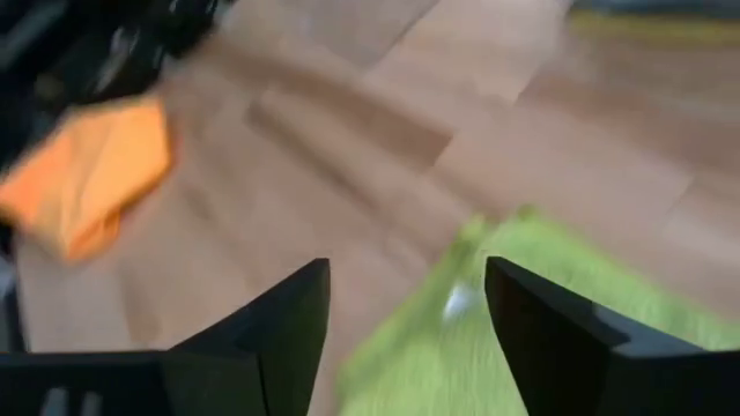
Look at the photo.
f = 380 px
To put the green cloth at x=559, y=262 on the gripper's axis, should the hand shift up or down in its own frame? Down.
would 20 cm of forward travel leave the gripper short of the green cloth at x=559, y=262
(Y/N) N.
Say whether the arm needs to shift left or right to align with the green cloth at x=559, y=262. Right.
